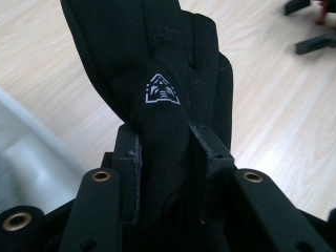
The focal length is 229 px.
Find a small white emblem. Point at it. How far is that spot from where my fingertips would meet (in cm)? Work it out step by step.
Where the fingertips would meet: pixel (162, 141), depth ≈ 11.4 cm
Small white emblem: pixel (162, 90), depth ≈ 9.7 cm
Forward = object depth − fingertip depth = 9.7 − 11.4 = -1.7 cm
Right of the fingertips ≈ -0.1 cm
Down from the fingertips ≈ -2.2 cm
Distance = √(forward² + right² + down²) = √((-1.7)² + (-0.1)² + (-2.2)²) = 2.8 cm
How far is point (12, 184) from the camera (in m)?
0.231
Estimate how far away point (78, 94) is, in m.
0.286
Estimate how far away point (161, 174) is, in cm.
8.8
